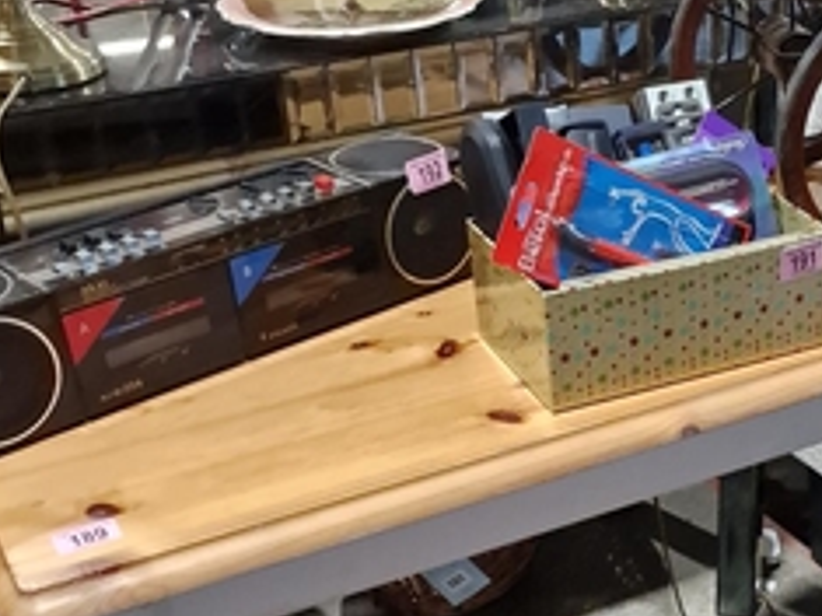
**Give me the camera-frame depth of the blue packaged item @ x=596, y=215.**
~6.4 ft

